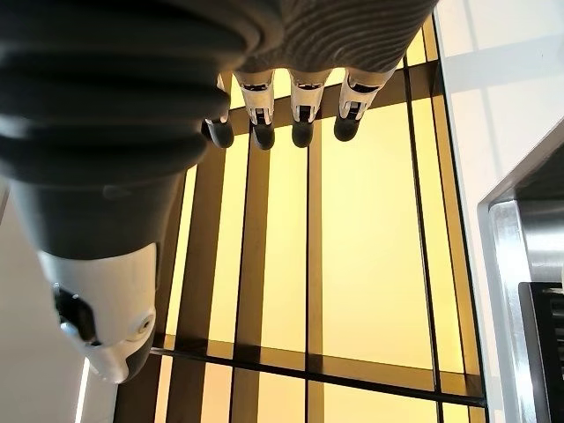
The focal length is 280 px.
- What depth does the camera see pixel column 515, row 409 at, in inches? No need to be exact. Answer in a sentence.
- The camera sees pixel column 515, row 409 at a depth of 12 inches.
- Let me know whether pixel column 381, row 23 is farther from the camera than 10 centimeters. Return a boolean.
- False
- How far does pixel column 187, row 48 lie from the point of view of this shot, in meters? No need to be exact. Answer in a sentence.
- The camera sees pixel column 187, row 48 at a depth of 0.05 meters.
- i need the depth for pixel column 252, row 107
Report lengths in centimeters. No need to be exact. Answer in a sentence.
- The camera sees pixel column 252, row 107 at a depth of 15 centimeters.
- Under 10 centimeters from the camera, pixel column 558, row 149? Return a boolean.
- False
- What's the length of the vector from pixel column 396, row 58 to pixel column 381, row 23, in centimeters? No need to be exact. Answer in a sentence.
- The vector from pixel column 396, row 58 to pixel column 381, row 23 has a length of 2 centimeters.
